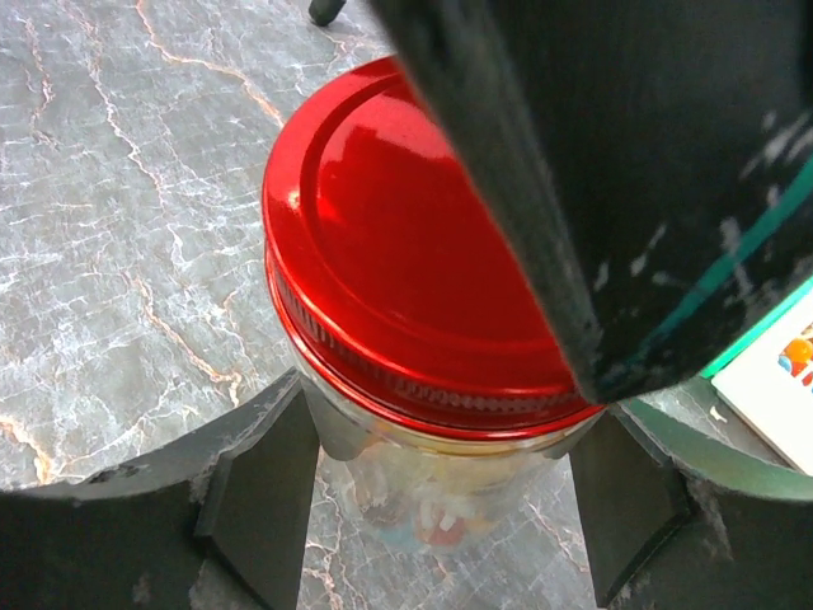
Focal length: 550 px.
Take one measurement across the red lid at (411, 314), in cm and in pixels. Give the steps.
Real size ≈ 5.3 cm
Opposite edges: (297, 112), (482, 439)
Size in pixels = √((482 - 297)² + (439 - 112)²) = 376 px
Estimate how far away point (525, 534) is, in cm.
22.2
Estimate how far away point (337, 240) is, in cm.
7.0
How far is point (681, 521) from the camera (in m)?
0.07
